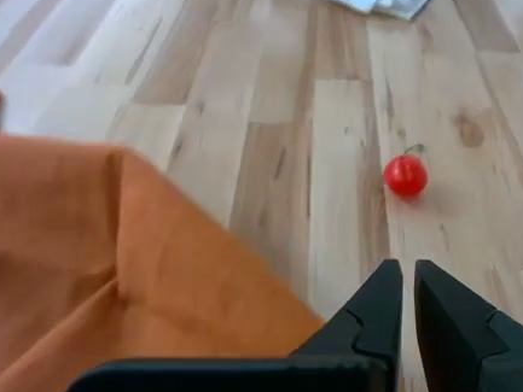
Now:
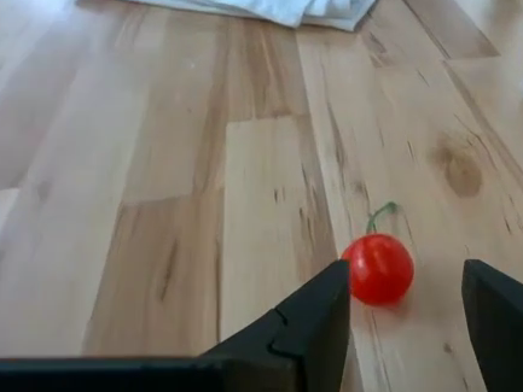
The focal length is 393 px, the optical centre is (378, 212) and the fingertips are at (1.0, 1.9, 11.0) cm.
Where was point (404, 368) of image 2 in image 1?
[414, 234]
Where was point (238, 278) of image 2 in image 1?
[321, 175]
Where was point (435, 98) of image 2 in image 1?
[463, 80]
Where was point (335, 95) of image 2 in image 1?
[391, 69]
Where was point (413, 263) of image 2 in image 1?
[428, 177]
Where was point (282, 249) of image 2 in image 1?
[348, 162]
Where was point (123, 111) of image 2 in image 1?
[245, 62]
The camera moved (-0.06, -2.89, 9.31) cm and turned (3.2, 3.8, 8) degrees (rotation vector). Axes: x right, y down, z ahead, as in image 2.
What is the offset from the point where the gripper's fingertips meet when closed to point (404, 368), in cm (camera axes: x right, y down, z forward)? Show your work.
Match in image 1: (414, 234)
Lens distortion: small
Without the rotation = (414, 234) rotated by (-3.2, -3.8, -8) degrees = (392, 252)
Shift in y = 252 - 368 = -116 px
Pixels from centre = 252 - 212 = 40 px
Depth = (focal length × move down - pixels from centre × move ahead) / shift = (393 × (-2.89) - 40 × 9.31) / (-116) = (-1135.77 - 372.4) / (-116) = -1508.17 / (-116) = 13.0 cm
Right of the camera = (x - centre x) × depth / focal length = (404 - 378) × 13.0 / 393 = 0.9 cm
Down from the camera = (y - centre y) × depth / focal length = (368 - 212) × 13.0 / 393 = 5.2 cm
Offset = (right, down, depth) - fingertips = (0.9, 5.2, 13.0) - (1.0, 1.9, 11.0) = (-0.1, 3.3, 2.0) cm
Between the fingers? no
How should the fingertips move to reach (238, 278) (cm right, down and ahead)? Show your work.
Match in image 1: (321, 175)
Lens distortion: small
Without the rotation = (321, 175) rotated by (-3.2, -3.8, -8) degrees = (291, 207)
Shift in y = 207 - 278 = -71 px
Pixels from centre = 207 - 212 = -5 px
Depth = (focal length × move down - pixels from centre × move ahead) / shift = (393 × (-2.89) - (-5) × 9.31) / (-71) = (-1135.77 - (-46.55)) / (-71) = -1089.22 / (-71) = 15.3 cm
Right of the camera = (x - centre x) × depth / focal length = (238 - 378) × 15.3 / 393 = -5.5 cm
Down from the camera = (y - centre y) × depth / focal length = (278 - 212) × 15.3 / 393 = 2.6 cm
Offset = (right, down, depth) - fingertips = (-5.5, 2.6, 15.3) - (1.0, 1.9, 11.0) = (-6.5, 0.7, 4.3) cm
Between the fingers? no
